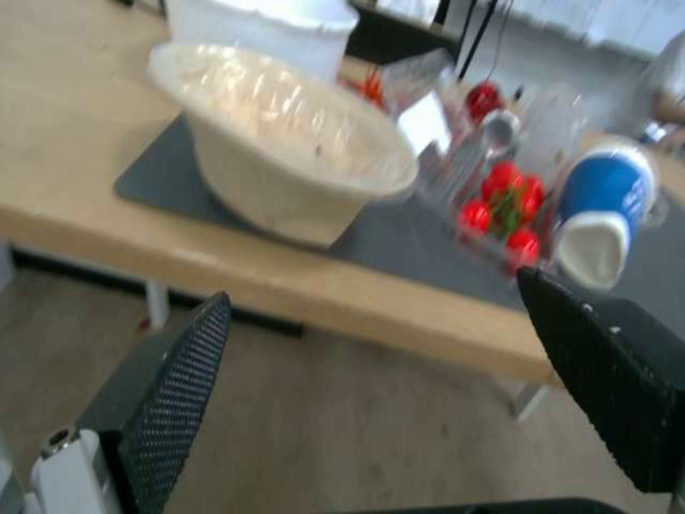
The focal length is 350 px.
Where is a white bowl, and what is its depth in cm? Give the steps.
Position in the image: (310, 148)
Endpoints: (240, 213), (301, 74)
Span in pixels = √((301 − 240)² + (213 − 74)²) = 152 px
Actual span ≈ 12.0 cm
Depth = focal length × actual span / span in pixels = 350 × 12.0 / 152 = 27.6 cm
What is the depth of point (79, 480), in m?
0.06
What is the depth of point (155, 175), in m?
0.26
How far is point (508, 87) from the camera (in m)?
2.67
